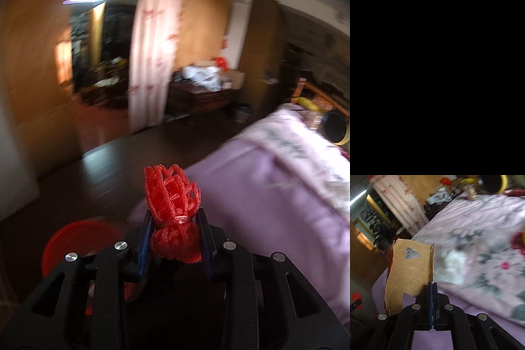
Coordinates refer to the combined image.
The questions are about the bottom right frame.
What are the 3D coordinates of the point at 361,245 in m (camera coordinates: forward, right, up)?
(1.304, -1.124, 0.242)

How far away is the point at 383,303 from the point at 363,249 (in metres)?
1.461

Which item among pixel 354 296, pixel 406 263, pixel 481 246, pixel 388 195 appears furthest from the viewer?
pixel 388 195

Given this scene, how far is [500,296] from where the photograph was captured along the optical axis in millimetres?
149

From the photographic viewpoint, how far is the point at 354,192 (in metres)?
1.668

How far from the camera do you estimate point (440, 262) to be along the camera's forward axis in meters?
0.263

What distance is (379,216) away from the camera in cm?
321.5

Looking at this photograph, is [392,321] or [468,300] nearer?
[392,321]

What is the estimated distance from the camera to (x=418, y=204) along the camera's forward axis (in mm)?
1719

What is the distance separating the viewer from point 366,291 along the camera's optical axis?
114.8 centimetres

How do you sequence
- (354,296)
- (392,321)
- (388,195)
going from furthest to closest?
1. (388,195)
2. (354,296)
3. (392,321)

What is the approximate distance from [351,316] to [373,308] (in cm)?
37.8

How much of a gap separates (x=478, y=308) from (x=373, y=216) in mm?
4602

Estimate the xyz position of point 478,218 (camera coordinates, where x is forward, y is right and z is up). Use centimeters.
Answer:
(31.6, 13.5, 14.4)

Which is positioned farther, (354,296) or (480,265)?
(354,296)

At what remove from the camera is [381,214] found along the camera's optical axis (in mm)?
3130

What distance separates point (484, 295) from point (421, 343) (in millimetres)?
143

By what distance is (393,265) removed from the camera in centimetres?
14.1

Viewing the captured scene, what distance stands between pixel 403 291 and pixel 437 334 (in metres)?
0.103

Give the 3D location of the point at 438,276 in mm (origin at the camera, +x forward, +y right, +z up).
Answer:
(238, 3, -32)

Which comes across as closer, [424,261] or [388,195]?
[424,261]

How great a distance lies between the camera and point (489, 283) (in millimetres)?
174

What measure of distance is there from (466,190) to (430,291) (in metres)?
0.508
